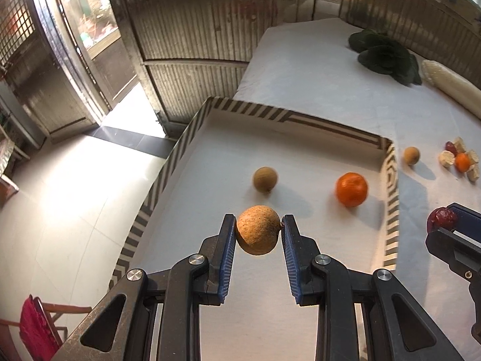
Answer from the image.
Suppose a depth sensor's output is colored so far things are bright and near things are dark. Which of the tan round fruit at pixel 259,223 or the orange fruit at pixel 352,187 shows up darker? Answer: The tan round fruit.
If the lens is focused on the orange fruit at pixel 352,187, should I tell the photographer to turn the focus farther or nearer to sharpen the tan round fruit at pixel 259,223? Answer: Nearer.
To spot the orange fruit at pixel 352,187 near the beginning of an edge-to-edge sweep of the photo, should the sweep begin at the left or right edge? Answer: Right.
If the tan round fruit at pixel 259,223 is handed over to where the orange fruit at pixel 352,187 sits, which way does it travel in the image, left or right? Answer: Right.
